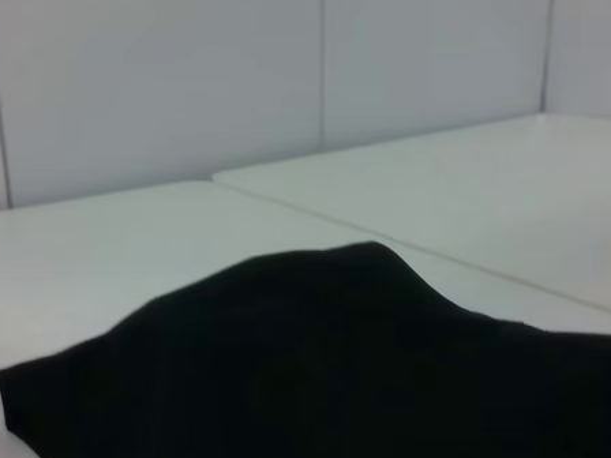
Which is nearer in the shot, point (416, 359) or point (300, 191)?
point (416, 359)

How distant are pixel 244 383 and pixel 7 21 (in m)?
0.50

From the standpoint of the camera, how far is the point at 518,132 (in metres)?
1.13

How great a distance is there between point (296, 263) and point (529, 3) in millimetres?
750

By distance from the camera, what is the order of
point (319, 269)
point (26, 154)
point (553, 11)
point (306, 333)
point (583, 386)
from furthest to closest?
point (553, 11) → point (26, 154) → point (319, 269) → point (306, 333) → point (583, 386)

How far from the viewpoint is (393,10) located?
1031 mm

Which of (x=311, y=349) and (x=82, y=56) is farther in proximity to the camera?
(x=82, y=56)

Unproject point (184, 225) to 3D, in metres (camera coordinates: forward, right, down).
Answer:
(0.730, -0.107, -0.003)

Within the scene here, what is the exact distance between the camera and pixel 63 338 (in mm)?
497

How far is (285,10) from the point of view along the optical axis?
939mm

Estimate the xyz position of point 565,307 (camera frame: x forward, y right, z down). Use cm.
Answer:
(53.2, 16.3, 4.9)

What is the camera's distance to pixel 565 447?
1.207 ft

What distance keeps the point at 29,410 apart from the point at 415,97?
79.3cm

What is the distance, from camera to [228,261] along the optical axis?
633 millimetres

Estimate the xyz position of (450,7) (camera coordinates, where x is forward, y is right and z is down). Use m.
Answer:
(1.086, 0.189, -0.289)

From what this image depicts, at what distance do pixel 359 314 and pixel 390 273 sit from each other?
0.06 metres

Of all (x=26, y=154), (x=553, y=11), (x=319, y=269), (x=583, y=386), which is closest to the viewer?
(x=583, y=386)

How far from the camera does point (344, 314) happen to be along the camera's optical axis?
0.52 m

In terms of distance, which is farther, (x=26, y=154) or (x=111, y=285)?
(x=26, y=154)

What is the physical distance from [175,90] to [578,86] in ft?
2.02

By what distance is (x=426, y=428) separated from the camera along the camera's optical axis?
38.4cm

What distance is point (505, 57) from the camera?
3.859 ft

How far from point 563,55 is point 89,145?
2.337ft
